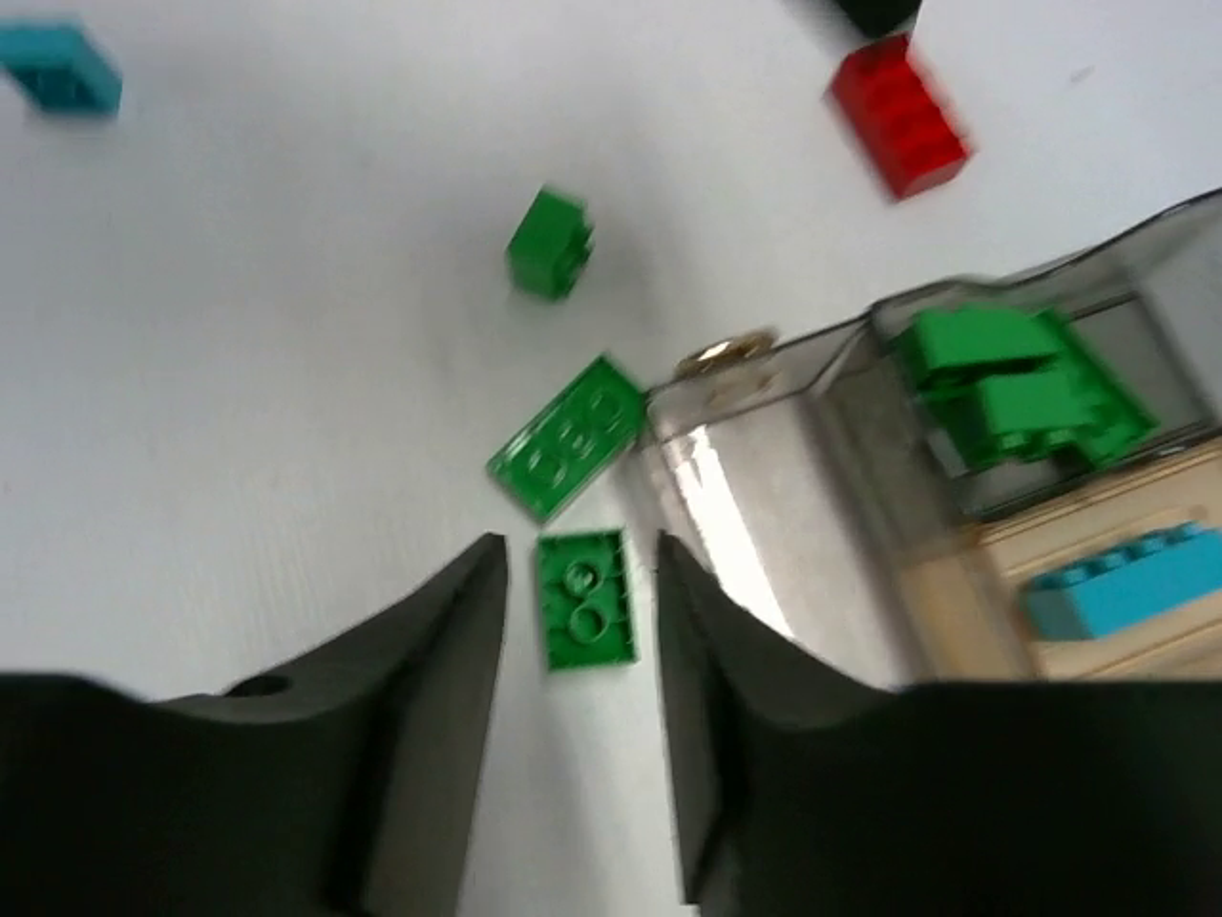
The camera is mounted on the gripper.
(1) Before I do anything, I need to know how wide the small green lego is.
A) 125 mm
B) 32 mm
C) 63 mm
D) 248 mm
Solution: B
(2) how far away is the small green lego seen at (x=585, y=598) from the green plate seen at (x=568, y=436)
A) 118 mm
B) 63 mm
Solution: B
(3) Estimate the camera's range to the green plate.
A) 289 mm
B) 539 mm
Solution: A
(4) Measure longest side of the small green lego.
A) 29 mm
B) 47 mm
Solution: B
